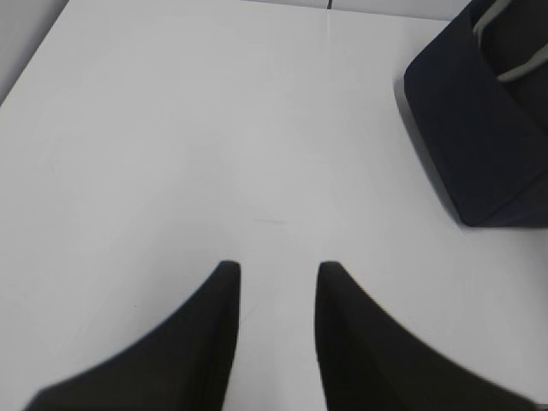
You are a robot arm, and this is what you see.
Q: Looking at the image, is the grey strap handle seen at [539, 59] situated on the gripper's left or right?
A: From what I can see, right.
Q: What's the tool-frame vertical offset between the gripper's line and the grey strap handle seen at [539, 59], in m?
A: Nudge it 0.048 m up.
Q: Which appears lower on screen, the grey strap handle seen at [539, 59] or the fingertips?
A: In the camera image, the fingertips appear lower than the grey strap handle seen at [539, 59].
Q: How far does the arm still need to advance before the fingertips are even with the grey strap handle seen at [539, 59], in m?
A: Roughly 0.277 m ahead of the tips.
